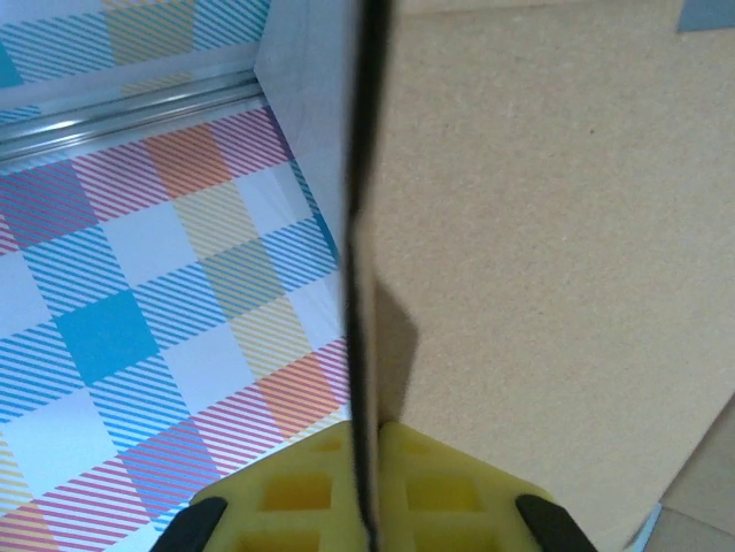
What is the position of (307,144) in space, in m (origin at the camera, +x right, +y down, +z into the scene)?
(-0.067, -0.162, 0.549)

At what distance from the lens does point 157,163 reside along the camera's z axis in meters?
0.587

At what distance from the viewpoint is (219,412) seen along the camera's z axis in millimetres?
568

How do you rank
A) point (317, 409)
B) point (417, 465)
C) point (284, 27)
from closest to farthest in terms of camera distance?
point (417, 465)
point (284, 27)
point (317, 409)

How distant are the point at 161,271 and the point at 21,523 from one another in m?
0.304

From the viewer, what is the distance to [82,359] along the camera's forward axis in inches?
20.49

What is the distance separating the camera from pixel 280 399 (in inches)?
23.61

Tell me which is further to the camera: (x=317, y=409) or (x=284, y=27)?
(x=317, y=409)

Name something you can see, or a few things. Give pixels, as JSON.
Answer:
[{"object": "box", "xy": [540, 230]}]

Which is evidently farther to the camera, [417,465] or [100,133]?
[100,133]

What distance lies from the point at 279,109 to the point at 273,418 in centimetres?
39.9

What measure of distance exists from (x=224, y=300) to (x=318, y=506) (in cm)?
54.9

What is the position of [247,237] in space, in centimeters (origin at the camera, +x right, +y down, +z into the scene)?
(-15.7, -5.5, 61.6)

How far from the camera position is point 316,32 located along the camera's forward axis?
0.432 metres

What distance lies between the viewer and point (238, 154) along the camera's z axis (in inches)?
24.78

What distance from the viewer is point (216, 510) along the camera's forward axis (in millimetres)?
61

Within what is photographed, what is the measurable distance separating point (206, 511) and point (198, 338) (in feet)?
1.792

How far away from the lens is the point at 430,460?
2.92 inches
